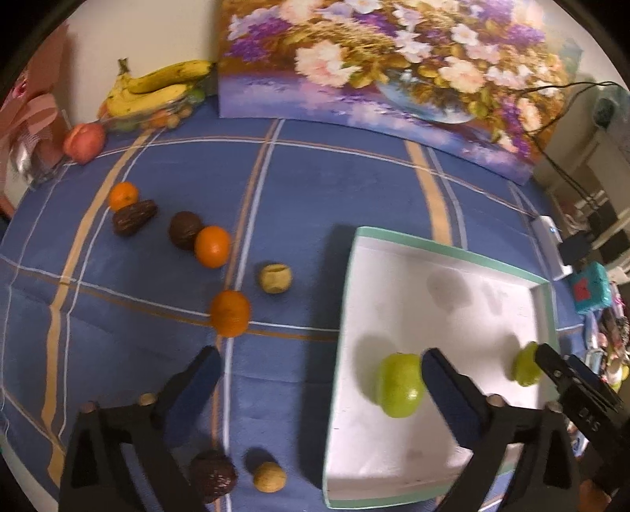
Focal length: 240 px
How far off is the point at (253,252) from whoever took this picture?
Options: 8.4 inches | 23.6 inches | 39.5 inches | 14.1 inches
8.4 inches
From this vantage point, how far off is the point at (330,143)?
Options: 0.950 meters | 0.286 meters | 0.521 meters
0.286 meters
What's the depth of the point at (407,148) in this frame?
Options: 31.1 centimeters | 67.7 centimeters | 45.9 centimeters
31.1 centimeters
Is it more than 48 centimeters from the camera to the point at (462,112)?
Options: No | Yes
No
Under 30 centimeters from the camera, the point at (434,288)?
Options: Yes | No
Yes
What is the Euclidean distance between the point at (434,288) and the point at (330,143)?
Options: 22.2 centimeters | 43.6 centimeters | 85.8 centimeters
22.2 centimeters
